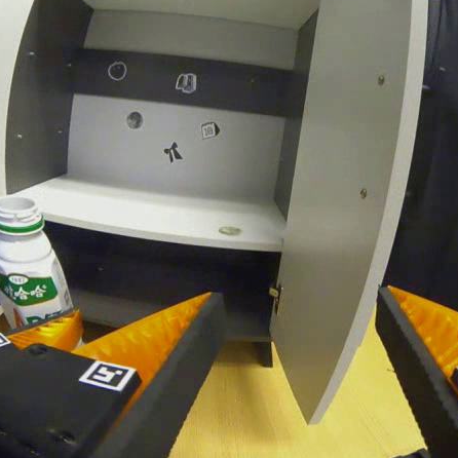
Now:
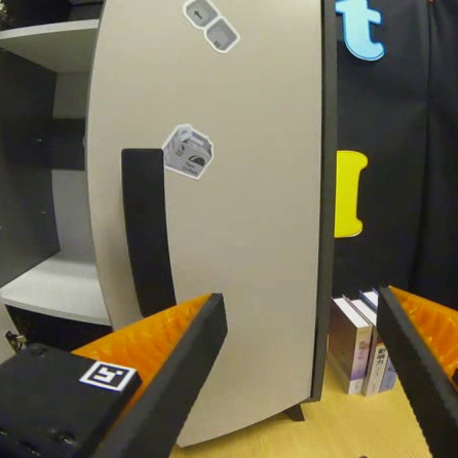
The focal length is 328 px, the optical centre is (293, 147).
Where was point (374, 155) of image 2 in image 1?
hidden
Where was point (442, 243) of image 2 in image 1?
[422, 216]
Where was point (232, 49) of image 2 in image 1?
moved
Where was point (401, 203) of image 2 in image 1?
hidden
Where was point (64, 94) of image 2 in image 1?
[99, 28]
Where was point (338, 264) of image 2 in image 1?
hidden
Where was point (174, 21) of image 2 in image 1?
moved
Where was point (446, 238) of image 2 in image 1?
[427, 212]
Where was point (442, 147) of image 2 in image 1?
[435, 125]
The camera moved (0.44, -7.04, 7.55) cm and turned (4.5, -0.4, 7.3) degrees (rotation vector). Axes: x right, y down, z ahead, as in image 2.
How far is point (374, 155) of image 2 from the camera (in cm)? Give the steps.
Match in image 1: hidden, so can't triangulate
Depth by eye ≈ 107.4 cm
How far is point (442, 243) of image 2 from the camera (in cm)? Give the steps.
Match in image 1: (422, 216)
Lens distortion: too large to triangulate
Depth by eye ≈ 104.5 cm
